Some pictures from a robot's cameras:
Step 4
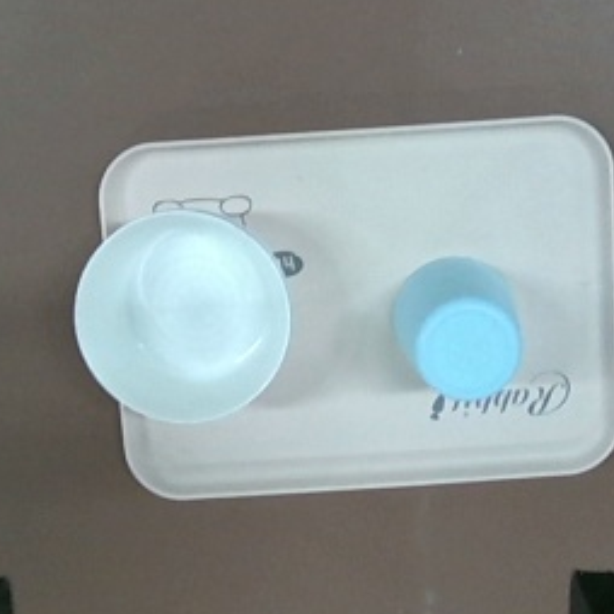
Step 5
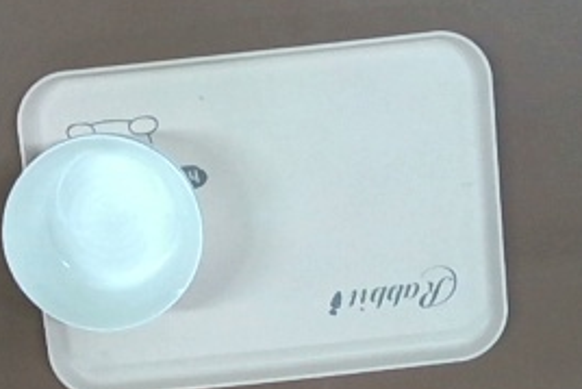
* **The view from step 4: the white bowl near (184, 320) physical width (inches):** 5
